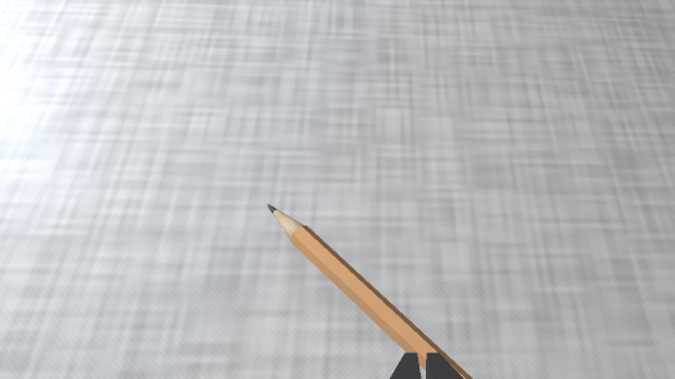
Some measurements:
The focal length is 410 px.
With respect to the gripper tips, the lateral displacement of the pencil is 0.6 inches left.
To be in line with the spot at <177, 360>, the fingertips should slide 3.2 inches left.
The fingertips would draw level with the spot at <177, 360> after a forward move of 1.5 inches.
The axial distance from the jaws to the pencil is 1.7 inches.
